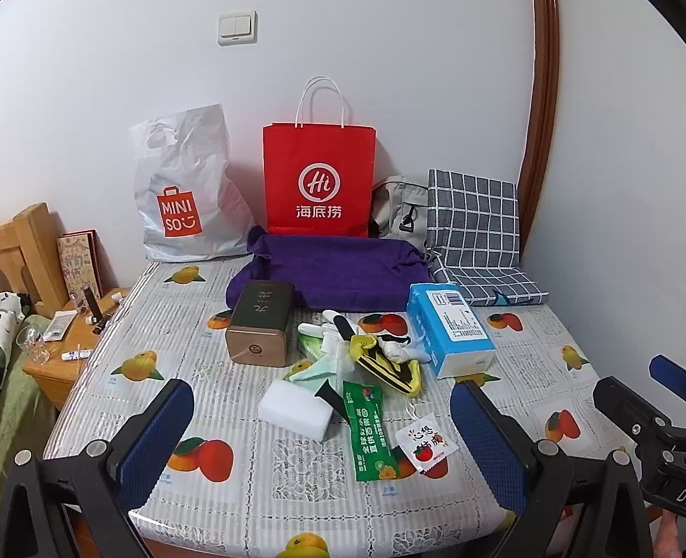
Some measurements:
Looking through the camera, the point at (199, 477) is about 25.4cm away.
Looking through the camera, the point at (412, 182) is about 64.7cm away.
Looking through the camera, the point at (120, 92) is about 51.1cm away.
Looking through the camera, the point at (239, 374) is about 38.7cm away.
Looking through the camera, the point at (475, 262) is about 66.6cm away.
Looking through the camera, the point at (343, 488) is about 27.0cm away.
